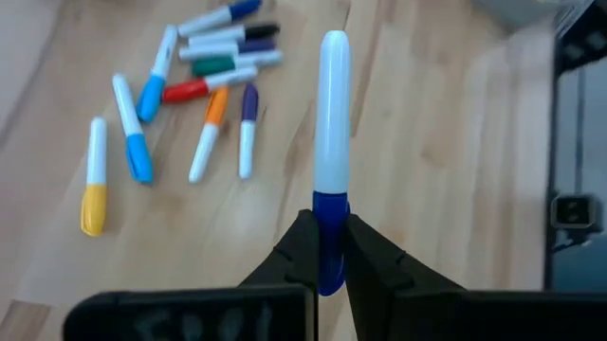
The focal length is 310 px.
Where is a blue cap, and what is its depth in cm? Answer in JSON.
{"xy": [137, 154], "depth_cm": 23.3}
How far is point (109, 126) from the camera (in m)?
0.239
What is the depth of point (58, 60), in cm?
23.2
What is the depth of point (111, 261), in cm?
22.5
